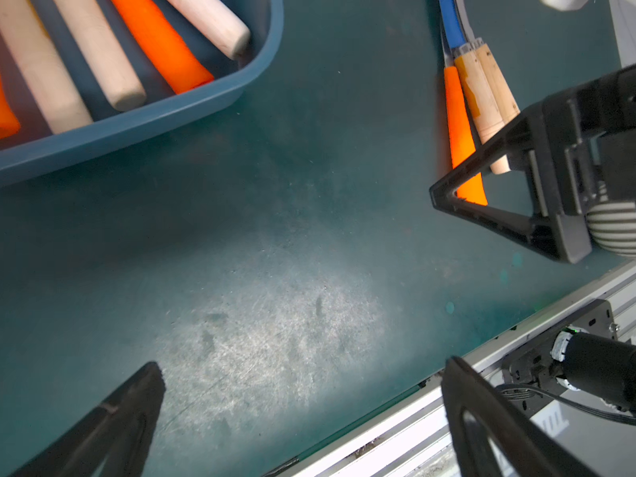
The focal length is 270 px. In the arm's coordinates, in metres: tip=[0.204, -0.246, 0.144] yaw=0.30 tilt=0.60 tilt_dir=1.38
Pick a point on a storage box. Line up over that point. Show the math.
Storage box: pixel (120, 128)
Going straight down, the gripper lands at: (243, 306)
Error right in the picture ≈ -0.074 m
Error up in the picture ≈ 0.105 m
Picture right, in the arm's axes = (cos(yaw), sin(yaw)) = (cos(0.30), sin(0.30)) = (0.955, 0.296)
Picture up, in the arm's axes = (-sin(yaw), cos(yaw)) = (-0.296, 0.955)
Move = error right * picture right + error up * picture up = -0.074 * (0.955, 0.296) + 0.105 * (-0.296, 0.955) = (-0.102, 0.078) m
Target = tip + move = (0.204, -0.246) + (-0.102, 0.078) = (0.102, -0.168) m
Length of the move = sqrt((-0.102)^2 + 0.078^2) = 0.128 m
Lined up before moving (within 0.02 m)? 0.128 >= 0.02, so no
